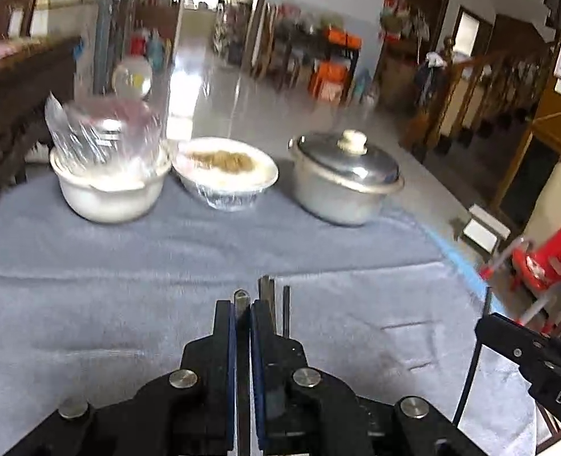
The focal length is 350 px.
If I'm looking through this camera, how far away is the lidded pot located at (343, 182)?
The z-distance from the camera to the lidded pot located at (343, 182) is 538mm.

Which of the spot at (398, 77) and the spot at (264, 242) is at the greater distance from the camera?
In this photo, of the spot at (398, 77) and the spot at (264, 242), the more distant one is the spot at (398, 77).

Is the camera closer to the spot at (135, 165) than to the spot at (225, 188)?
yes

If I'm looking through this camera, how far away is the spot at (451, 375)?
The spot at (451, 375) has a depth from the camera of 390mm.

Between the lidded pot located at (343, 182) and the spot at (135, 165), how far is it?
Taking depth into account, the spot at (135, 165) and the lidded pot located at (343, 182) are 308mm apart.

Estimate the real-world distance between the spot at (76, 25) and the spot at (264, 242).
Measured in 3D, the distance from the spot at (76, 25) to the spot at (264, 242) is 1919mm.

